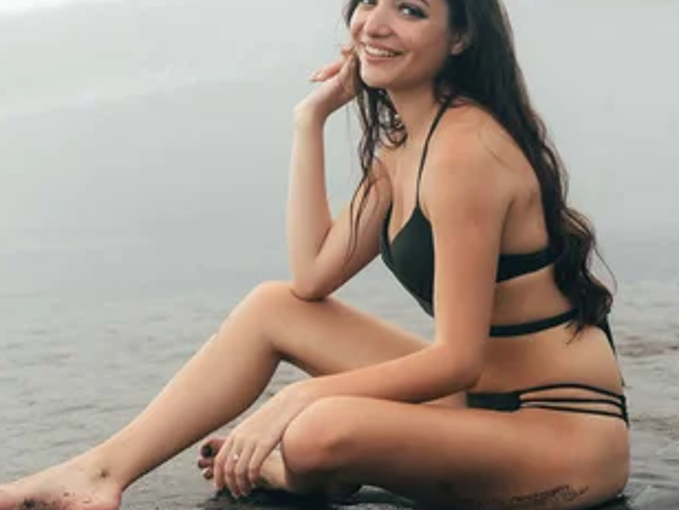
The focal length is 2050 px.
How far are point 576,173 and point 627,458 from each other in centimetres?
477

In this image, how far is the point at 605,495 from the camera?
4.62 metres

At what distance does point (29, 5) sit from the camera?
64.1 feet

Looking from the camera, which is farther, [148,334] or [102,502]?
[148,334]

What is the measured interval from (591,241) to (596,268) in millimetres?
2895

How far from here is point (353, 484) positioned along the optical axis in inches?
184

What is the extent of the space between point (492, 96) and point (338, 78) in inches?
19.3

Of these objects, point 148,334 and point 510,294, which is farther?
point 148,334

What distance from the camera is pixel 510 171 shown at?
176 inches

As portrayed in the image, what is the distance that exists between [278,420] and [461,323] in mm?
440

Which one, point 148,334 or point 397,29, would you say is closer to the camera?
point 397,29

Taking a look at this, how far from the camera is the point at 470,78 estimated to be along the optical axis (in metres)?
4.65

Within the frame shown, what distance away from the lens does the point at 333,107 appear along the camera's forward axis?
4.95m

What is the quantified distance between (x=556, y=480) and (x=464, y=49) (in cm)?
98

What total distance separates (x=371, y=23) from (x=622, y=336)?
2.21 m

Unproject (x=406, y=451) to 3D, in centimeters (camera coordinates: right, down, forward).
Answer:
(14, 42, 438)

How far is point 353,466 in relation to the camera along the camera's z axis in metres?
4.38

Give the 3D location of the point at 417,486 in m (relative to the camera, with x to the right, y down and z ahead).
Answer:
(0.17, 0.50, 4.49)

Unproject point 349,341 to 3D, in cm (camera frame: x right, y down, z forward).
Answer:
(2, 20, 481)

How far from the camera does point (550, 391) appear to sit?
4565 millimetres

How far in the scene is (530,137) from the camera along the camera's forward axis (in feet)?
15.0
